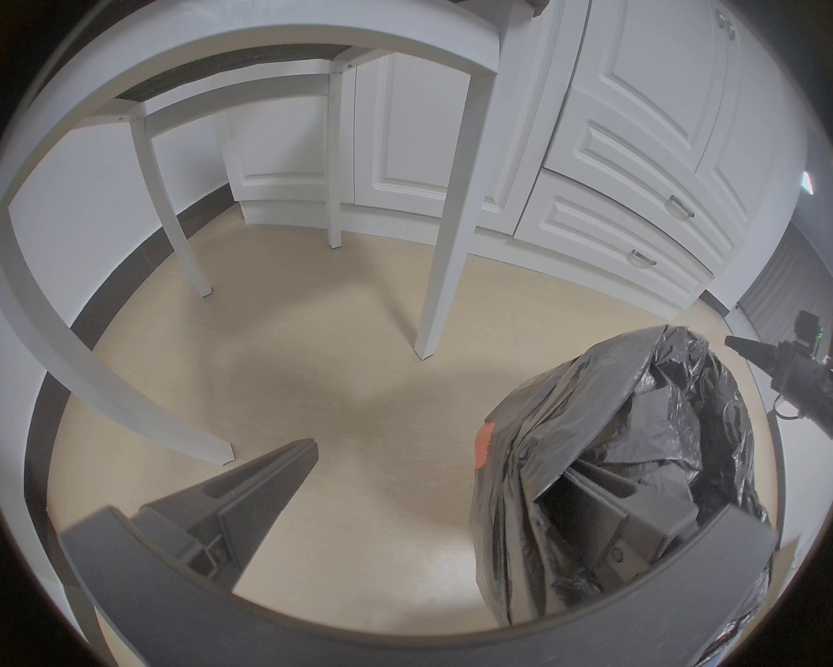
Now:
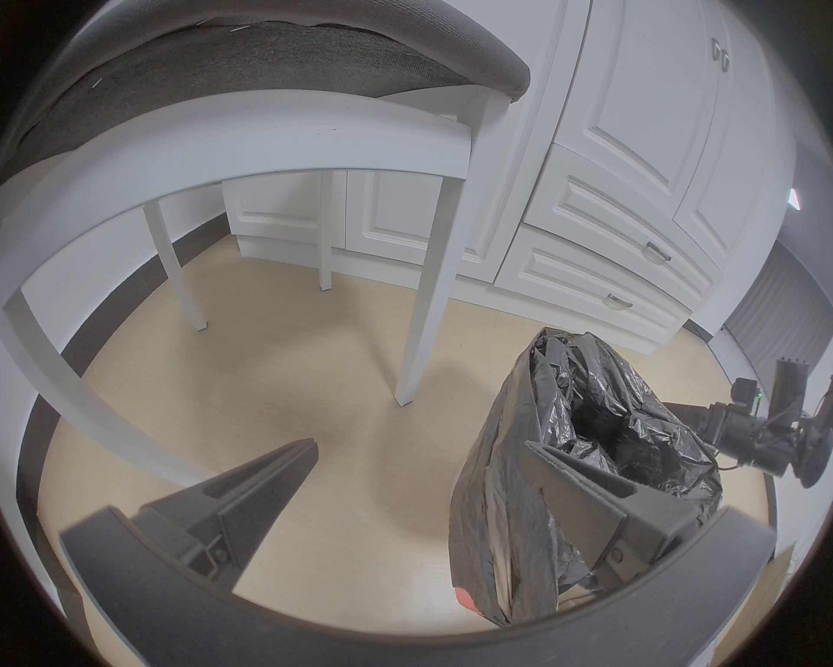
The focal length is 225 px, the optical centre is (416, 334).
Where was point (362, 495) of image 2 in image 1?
[382, 457]
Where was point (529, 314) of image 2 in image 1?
[551, 271]
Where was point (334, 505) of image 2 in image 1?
[352, 469]
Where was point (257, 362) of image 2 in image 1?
[265, 322]
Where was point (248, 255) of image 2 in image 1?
[253, 222]
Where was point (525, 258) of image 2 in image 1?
[547, 207]
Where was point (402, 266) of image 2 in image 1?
[416, 219]
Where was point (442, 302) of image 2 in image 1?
[472, 222]
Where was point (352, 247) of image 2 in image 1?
[361, 201]
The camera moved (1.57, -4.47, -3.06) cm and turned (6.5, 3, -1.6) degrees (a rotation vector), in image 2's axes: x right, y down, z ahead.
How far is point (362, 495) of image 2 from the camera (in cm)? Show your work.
Same point in image 1: (382, 457)
Lens distortion: too large to triangulate
Depth ~ 27.4 cm
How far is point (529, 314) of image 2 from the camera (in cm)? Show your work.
Same point in image 1: (551, 271)
Lens distortion: too large to triangulate
Depth ~ 63.7 cm
